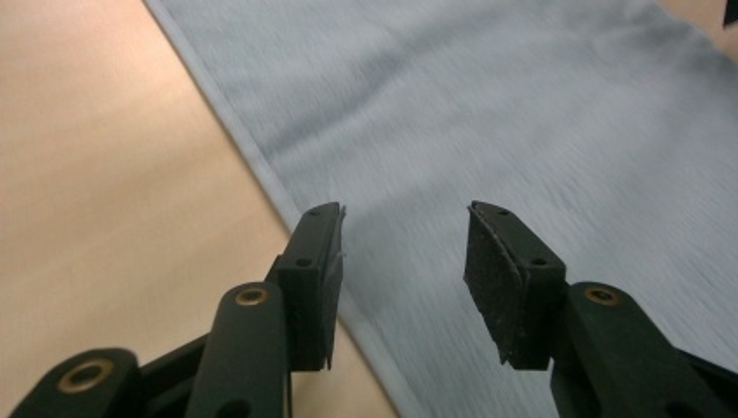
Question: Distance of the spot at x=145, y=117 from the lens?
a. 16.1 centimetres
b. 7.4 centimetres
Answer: a.

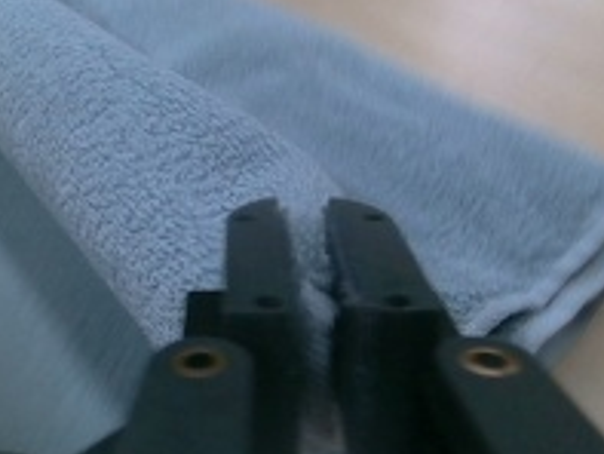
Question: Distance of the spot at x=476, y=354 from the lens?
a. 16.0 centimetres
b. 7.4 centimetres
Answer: b.

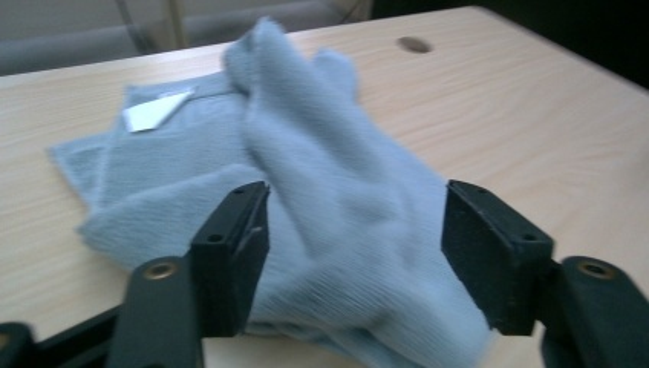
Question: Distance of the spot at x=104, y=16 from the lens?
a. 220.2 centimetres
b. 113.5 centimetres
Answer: b.

